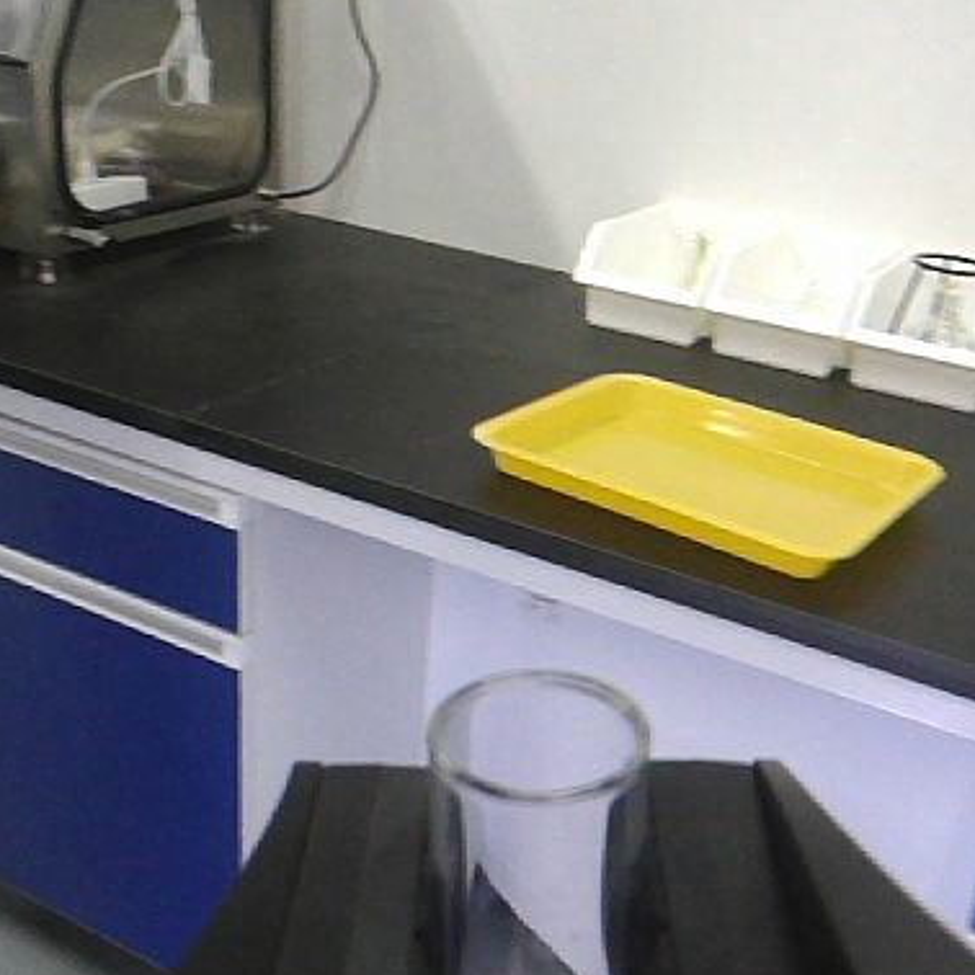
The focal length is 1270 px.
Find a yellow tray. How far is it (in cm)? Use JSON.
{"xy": [780, 491], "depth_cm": 109.5}
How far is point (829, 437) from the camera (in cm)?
113.6
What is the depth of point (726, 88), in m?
1.560
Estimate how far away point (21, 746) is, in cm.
145.9
